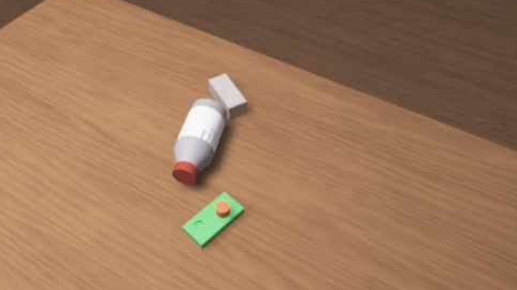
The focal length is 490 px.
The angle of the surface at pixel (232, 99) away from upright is 89 deg.
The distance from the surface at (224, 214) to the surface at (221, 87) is 20.6 cm.
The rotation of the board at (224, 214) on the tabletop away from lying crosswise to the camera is 46 deg.
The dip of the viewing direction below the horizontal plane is 50 deg.
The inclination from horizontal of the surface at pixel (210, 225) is 1 deg.
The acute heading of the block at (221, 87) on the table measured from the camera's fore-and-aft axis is 29 deg.
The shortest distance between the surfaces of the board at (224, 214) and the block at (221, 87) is 12.7 cm.
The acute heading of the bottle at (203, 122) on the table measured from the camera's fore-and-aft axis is 13 deg.
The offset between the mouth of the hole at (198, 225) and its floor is 0.3 cm.
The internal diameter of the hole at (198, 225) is 1.2 cm.
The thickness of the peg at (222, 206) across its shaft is 1.7 cm.
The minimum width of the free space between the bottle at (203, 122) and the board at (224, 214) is 3.3 cm.
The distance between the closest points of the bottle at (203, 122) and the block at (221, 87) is 1.2 cm.
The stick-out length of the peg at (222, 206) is 1.2 cm.
